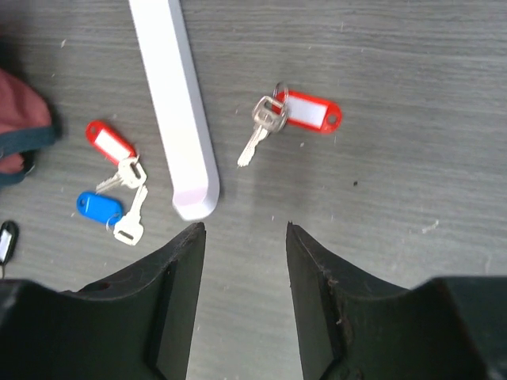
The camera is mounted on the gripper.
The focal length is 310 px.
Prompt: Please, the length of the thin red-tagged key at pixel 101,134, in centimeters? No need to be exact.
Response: Estimated 4 cm.

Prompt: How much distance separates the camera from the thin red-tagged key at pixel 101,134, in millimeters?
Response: It's 249 mm away.

